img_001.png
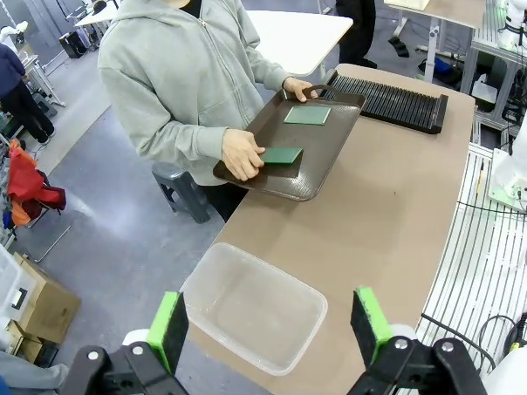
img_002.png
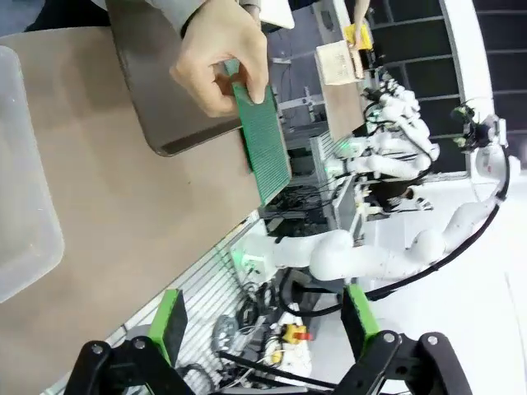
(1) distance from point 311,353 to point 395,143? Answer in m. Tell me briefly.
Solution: I'd say 2.202 meters.
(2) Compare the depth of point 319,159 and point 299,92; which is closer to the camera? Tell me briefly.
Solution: Going with point 319,159.
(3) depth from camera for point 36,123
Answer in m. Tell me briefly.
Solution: The depth is 0.388 meters.
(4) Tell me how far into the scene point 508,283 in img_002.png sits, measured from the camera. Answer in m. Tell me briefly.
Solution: The camera is 2.635 meters from point 508,283 in img_002.png.
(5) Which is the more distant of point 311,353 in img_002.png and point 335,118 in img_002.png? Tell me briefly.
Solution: It would be point 311,353 in img_002.png.
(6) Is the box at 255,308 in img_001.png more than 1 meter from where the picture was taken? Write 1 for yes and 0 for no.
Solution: 0
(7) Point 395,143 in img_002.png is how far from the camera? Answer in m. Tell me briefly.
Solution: Roughly 2.394 meters from the viewpoint.
